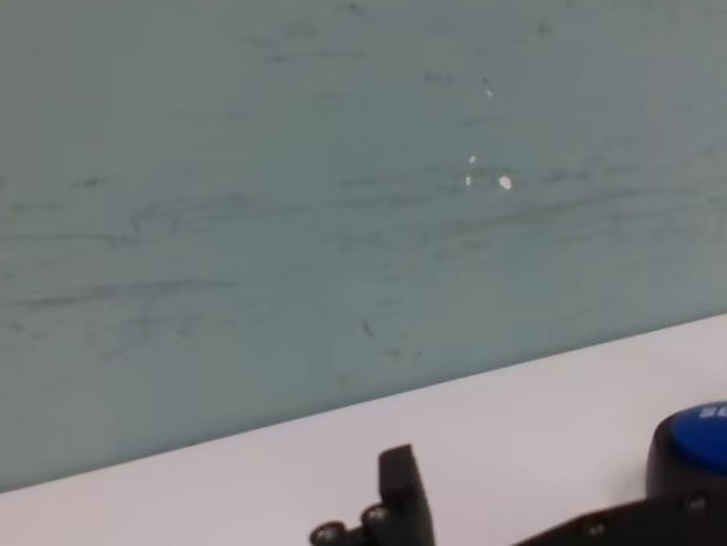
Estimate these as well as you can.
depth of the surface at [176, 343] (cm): 50
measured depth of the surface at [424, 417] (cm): 50
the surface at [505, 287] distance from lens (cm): 56
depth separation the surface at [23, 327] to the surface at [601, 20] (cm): 7
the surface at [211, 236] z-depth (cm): 49
